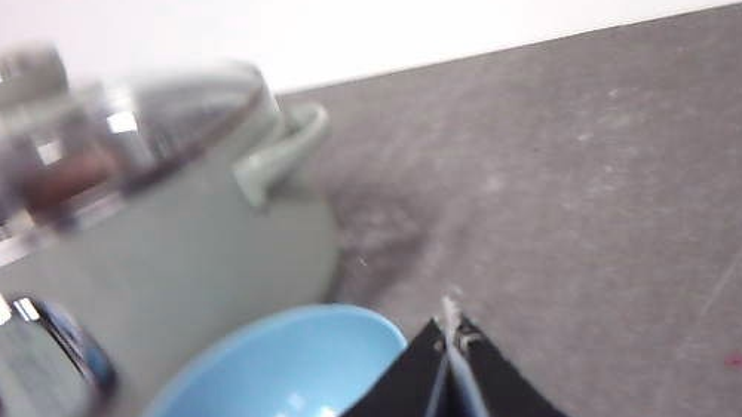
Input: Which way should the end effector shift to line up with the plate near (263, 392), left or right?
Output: Left for the plate near (263, 392).
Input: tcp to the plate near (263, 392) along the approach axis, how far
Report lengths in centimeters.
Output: I'd say 15.5 centimeters.
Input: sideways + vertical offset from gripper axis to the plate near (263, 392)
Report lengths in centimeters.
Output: Go 9.0 centimeters left and 13.0 centimeters down.
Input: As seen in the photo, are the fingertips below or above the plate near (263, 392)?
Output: The fingertips appear above the plate near (263, 392) in the photo.
